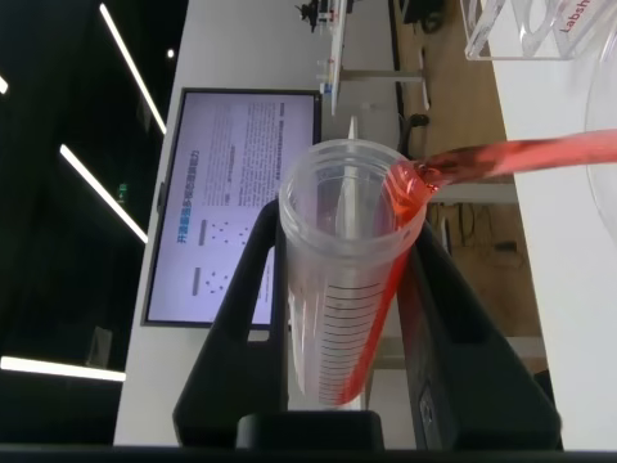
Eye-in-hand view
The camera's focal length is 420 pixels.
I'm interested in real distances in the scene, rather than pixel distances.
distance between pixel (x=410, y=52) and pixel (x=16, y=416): 458 cm
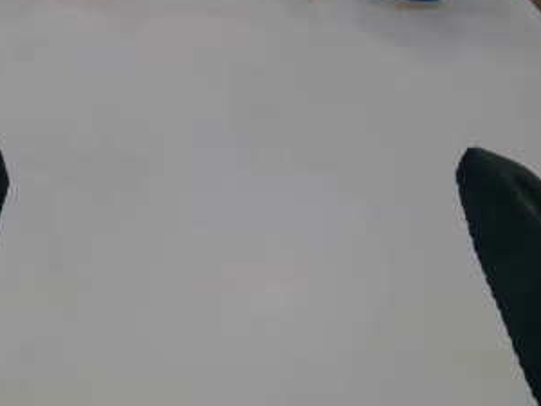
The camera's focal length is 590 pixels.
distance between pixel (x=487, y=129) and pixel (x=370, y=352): 20 cm
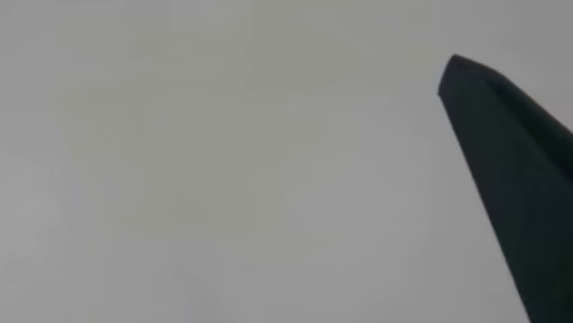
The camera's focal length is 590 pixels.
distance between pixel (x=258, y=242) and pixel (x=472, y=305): 9 cm
